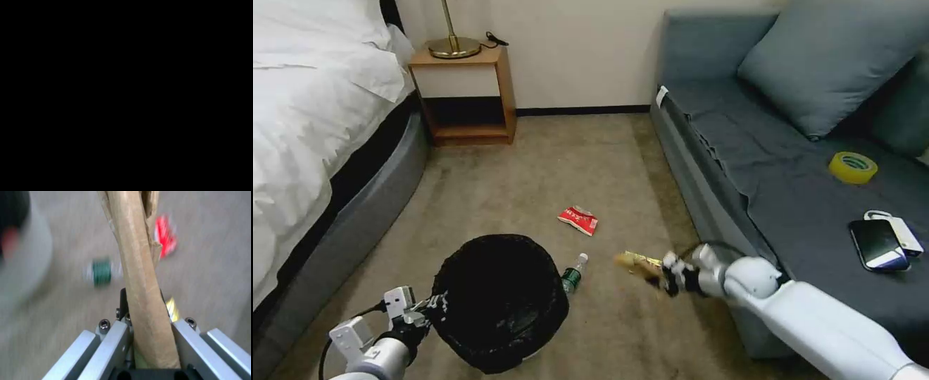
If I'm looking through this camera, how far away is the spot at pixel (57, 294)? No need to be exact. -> Its depth is about 16 inches.
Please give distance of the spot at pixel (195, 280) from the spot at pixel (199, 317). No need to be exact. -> Roughly 4 inches in a straight line.
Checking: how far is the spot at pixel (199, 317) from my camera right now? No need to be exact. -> Roughly 16 inches.
